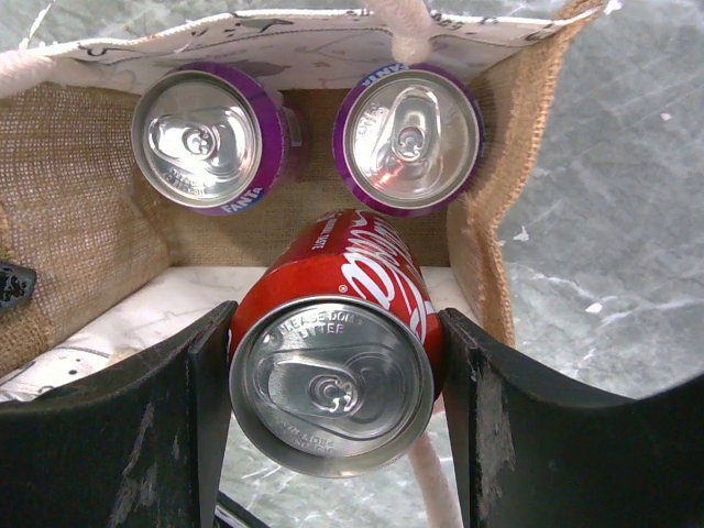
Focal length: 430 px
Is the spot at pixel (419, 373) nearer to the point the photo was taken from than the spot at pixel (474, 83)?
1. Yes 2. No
1
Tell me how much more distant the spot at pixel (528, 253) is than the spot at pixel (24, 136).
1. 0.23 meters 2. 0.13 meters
2
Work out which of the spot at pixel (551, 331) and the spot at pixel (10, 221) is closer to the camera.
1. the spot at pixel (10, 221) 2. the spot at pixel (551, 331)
1
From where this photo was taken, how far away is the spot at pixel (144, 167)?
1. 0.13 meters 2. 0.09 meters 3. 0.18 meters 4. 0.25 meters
3
